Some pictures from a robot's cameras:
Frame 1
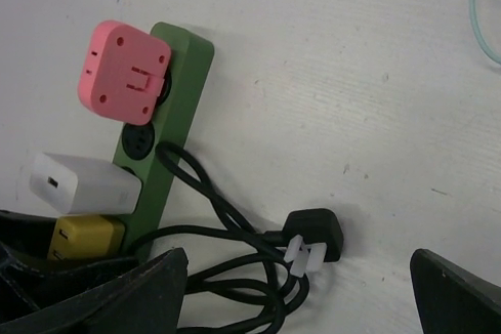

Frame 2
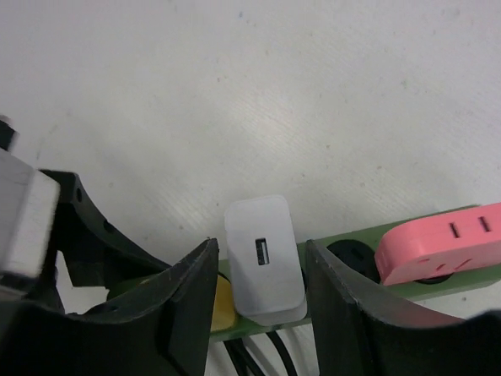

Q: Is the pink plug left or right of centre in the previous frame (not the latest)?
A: left
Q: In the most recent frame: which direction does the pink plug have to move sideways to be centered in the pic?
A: left
